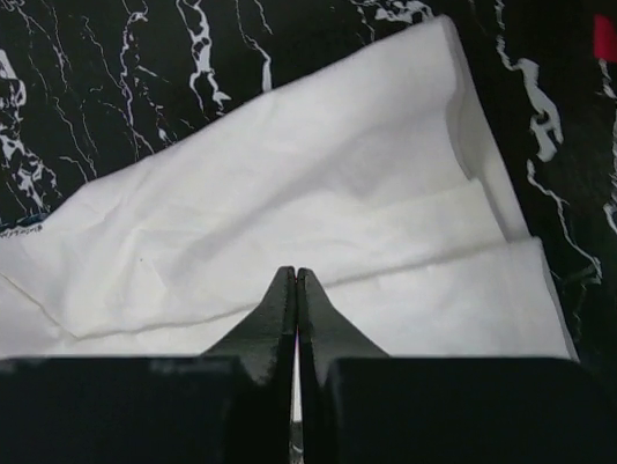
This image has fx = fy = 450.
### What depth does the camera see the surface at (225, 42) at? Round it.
Approximately 28 cm

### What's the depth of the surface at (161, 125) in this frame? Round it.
Approximately 32 cm

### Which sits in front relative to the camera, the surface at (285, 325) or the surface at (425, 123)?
The surface at (285, 325)

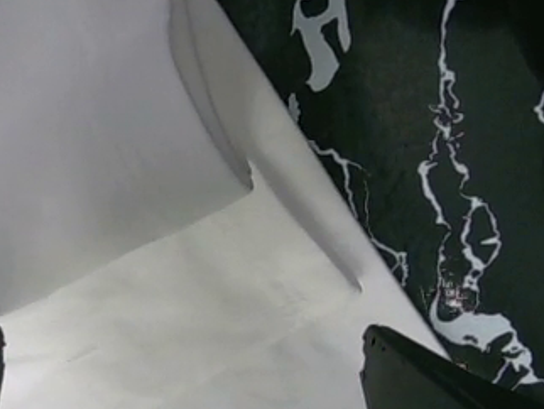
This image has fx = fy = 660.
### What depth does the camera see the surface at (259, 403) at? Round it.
Approximately 21 cm

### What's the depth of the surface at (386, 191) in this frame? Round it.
Approximately 19 cm

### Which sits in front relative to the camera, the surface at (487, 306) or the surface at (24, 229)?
The surface at (24, 229)

